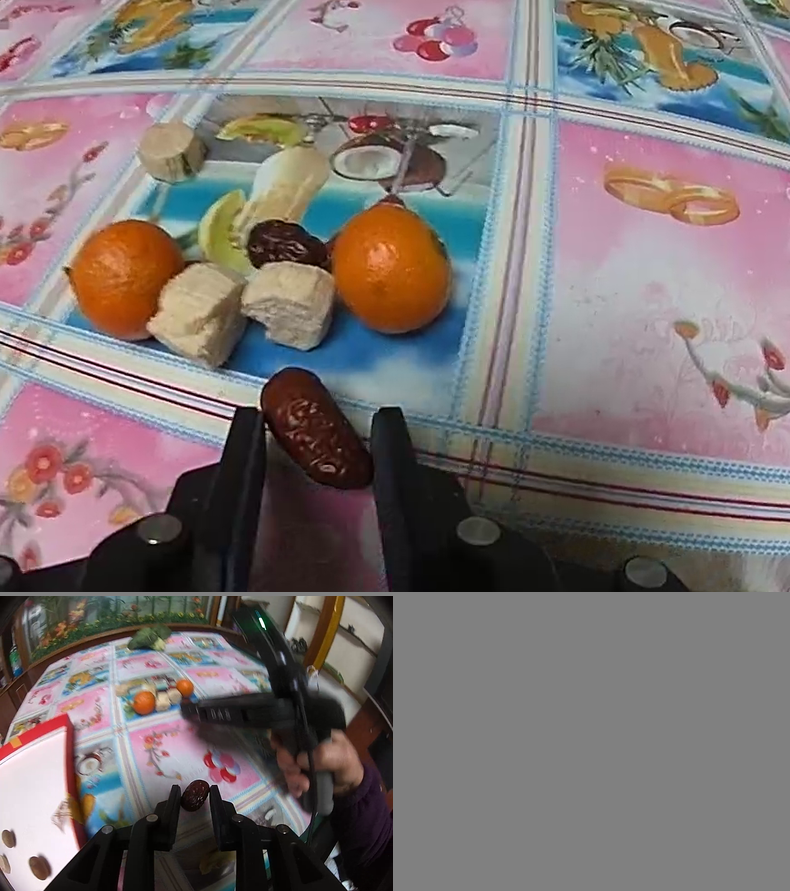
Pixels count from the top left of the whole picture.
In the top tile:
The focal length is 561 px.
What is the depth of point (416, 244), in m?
0.13
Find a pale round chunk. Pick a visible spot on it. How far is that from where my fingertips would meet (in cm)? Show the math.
Where the fingertips would meet: pixel (318, 439), depth ≈ 12.9 cm
Pale round chunk: pixel (175, 152), depth ≈ 19.6 cm
Forward = object depth − fingertip depth = 19.6 − 12.9 = 6.7 cm
Right of the fingertips ≈ -5.1 cm
Down from the fingertips ≈ -8.5 cm
Straight-line distance = √(forward² + right² + down²) = √(6.7² + (-5.1)² + (-8.5)²) = 12.0 cm
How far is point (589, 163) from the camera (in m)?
0.18
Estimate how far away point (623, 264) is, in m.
0.15
